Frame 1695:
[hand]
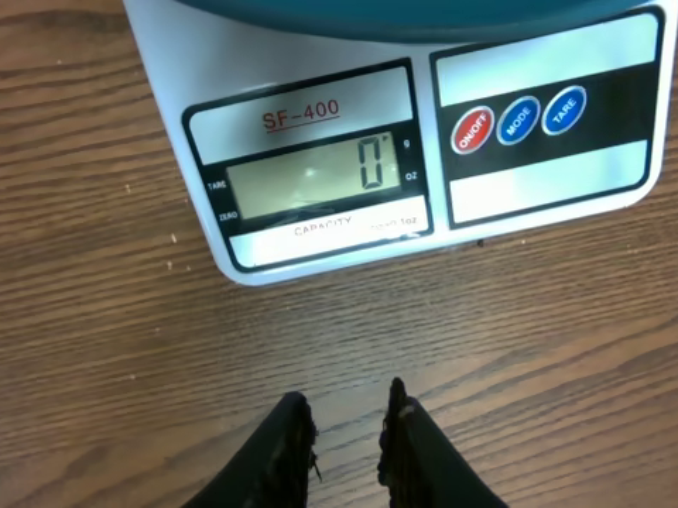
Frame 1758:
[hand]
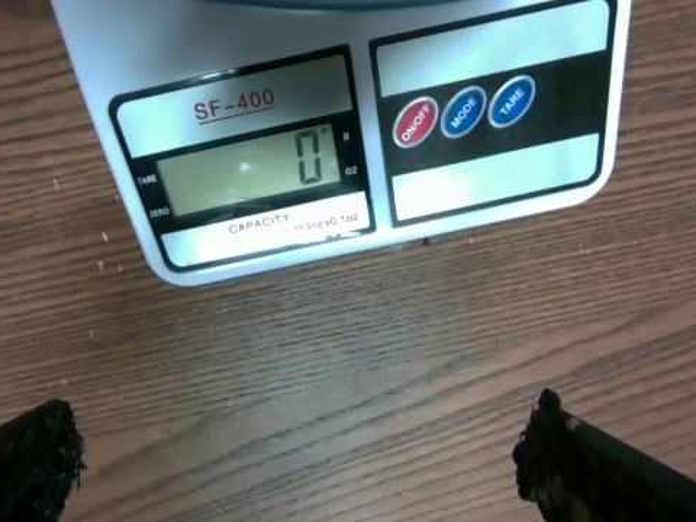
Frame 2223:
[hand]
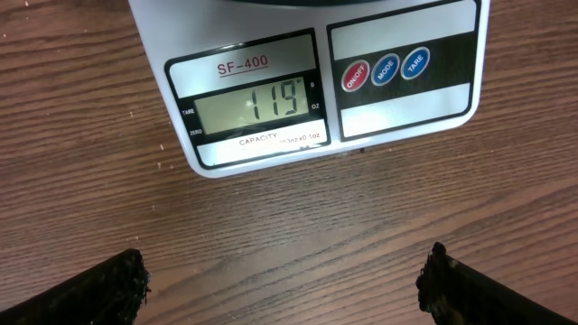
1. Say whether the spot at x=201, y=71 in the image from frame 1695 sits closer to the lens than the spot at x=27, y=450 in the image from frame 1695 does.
yep
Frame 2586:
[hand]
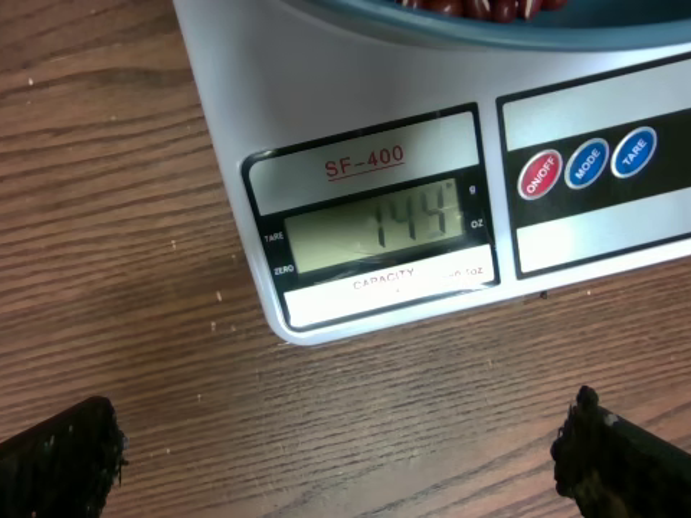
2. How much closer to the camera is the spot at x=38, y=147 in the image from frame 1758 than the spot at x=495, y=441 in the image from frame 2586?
3.1 centimetres
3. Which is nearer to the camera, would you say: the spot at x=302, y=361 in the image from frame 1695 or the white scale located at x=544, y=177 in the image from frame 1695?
the white scale located at x=544, y=177 in the image from frame 1695
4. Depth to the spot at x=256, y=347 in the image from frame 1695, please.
~18.3 centimetres
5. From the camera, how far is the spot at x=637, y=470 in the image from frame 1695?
~20.9 centimetres
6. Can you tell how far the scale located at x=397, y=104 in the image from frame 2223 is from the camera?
~14.6 centimetres
